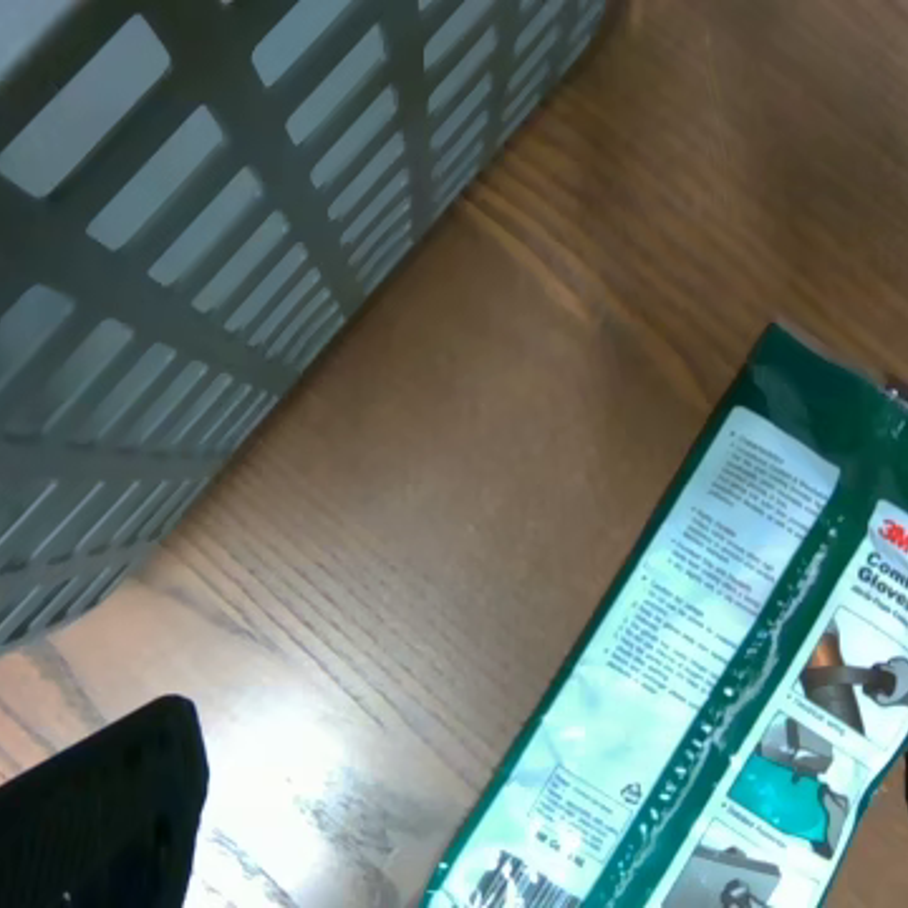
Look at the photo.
Prompt: The gripper needs to line up with the grey basket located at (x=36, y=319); what side-to-side move does that take?
Response: left by 7.8 centimeters

Prompt: up or down in the cam view to aim at the grey basket
Response: up

Prompt: Report the depth value at the grey basket.
Response: 12.4 centimeters

